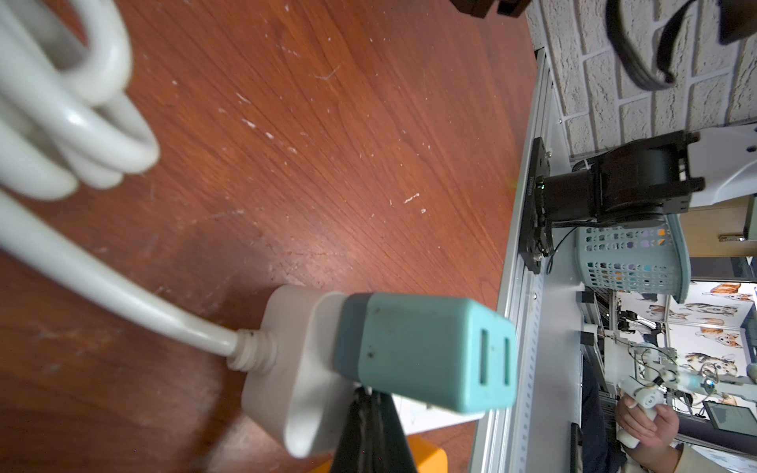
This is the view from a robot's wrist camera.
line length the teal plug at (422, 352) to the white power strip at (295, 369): 0.040 meters
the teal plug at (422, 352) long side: 0.055 meters
